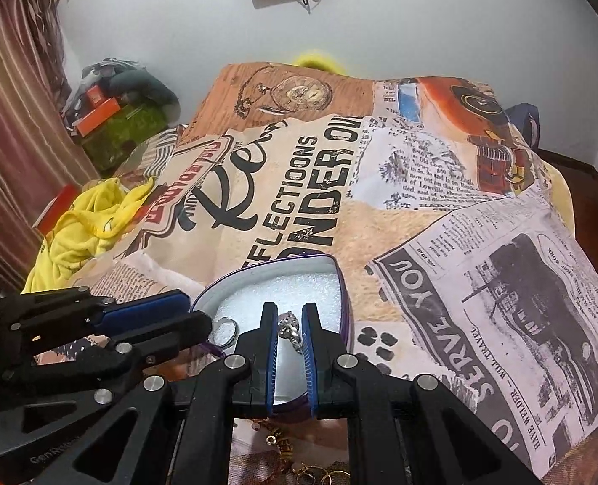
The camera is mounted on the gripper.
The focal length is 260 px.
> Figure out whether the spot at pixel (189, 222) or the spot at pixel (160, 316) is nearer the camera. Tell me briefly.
the spot at pixel (160, 316)
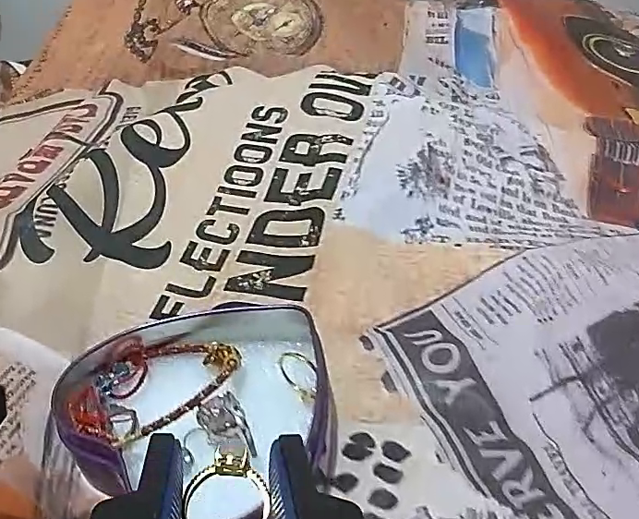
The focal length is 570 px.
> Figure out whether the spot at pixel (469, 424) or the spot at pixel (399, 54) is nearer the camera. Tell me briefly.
the spot at pixel (469, 424)
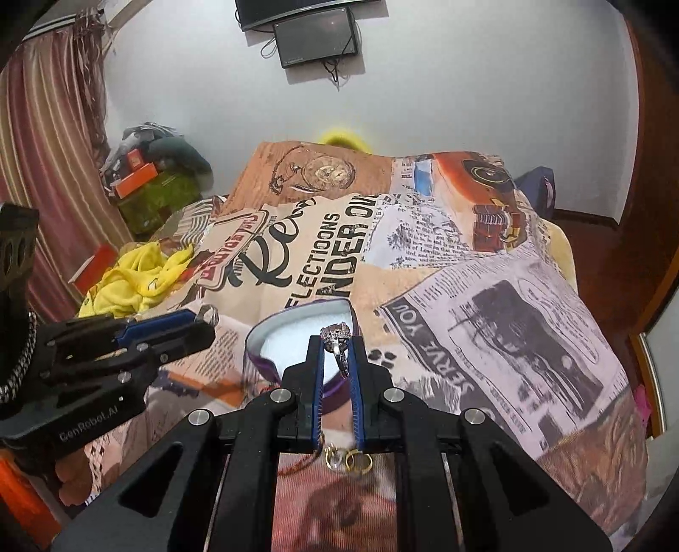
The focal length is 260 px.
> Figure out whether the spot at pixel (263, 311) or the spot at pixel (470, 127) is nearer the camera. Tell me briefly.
the spot at pixel (263, 311)
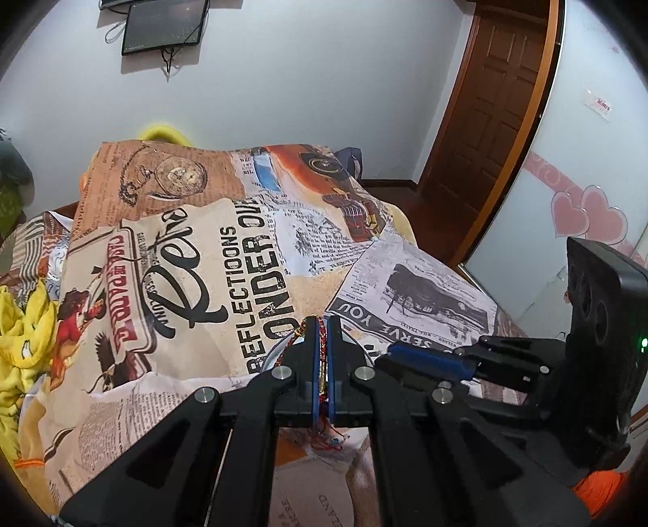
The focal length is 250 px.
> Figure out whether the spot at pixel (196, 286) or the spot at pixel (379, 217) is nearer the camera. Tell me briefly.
the spot at pixel (196, 286)
